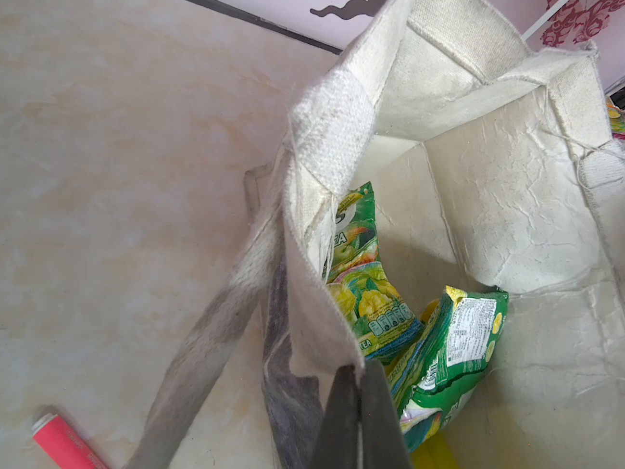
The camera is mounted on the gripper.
Depth to the spot at (490, 385), please. A rough figure will do. 29 cm.
Is the spot at (544, 112) farther from the camera than the spot at (77, 89), or is it the other way around? The spot at (77, 89).
What distance is the spot at (547, 438) from the camera at? A rough figure will do. 25 cm.
Which is the far one, the spot at (578, 4) or the spot at (188, 145)? The spot at (578, 4).
what depth is the spot at (170, 280) at
A rough figure will do. 33 cm.
